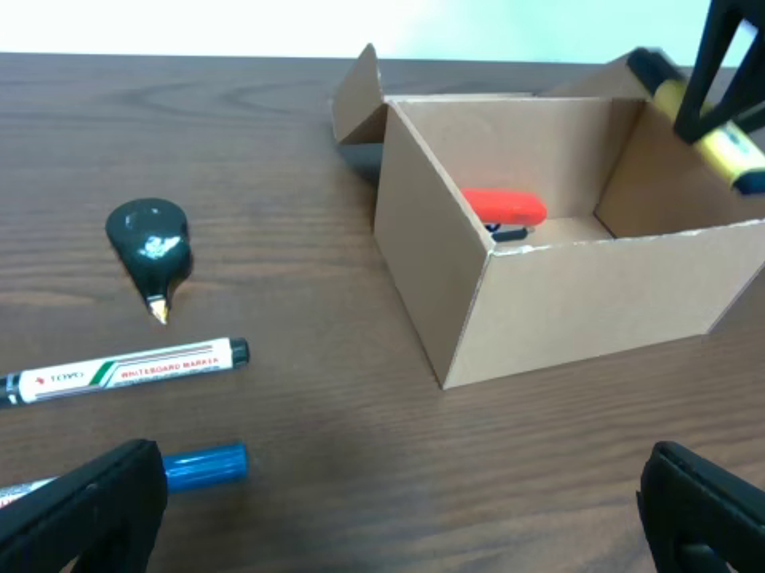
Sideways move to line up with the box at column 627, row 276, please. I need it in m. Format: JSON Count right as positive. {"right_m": 0.111}
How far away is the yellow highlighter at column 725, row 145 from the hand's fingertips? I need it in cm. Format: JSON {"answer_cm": 27.5}
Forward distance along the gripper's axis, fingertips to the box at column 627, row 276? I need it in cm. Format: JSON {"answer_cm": 15.8}
